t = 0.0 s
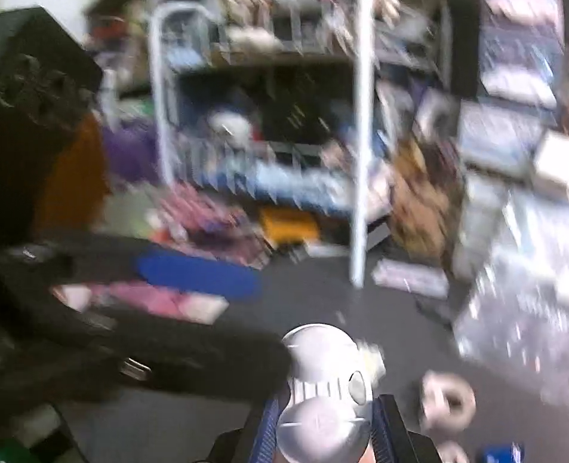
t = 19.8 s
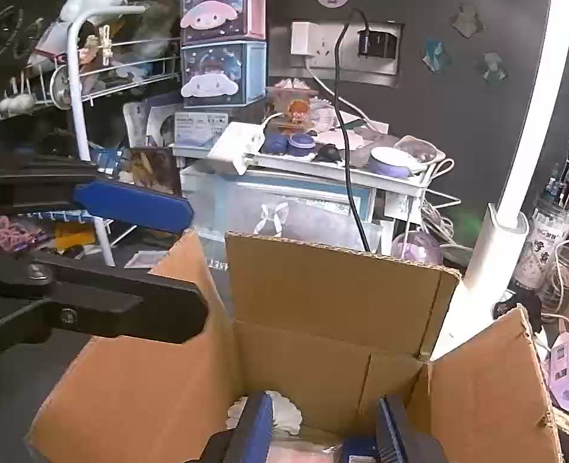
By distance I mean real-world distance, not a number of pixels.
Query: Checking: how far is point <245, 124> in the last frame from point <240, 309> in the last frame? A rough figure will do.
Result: That's roughly 26 cm.
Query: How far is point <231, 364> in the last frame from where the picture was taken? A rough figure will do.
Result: 25 cm.
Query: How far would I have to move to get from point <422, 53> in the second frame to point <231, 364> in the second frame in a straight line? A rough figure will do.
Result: That's roughly 46 cm.
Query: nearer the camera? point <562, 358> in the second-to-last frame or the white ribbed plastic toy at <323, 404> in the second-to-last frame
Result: The white ribbed plastic toy at <323, 404> in the second-to-last frame is closer to the camera.
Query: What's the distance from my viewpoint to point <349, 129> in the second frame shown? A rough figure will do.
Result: 49 cm.
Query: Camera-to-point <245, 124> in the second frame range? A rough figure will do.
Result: Approximately 42 cm.
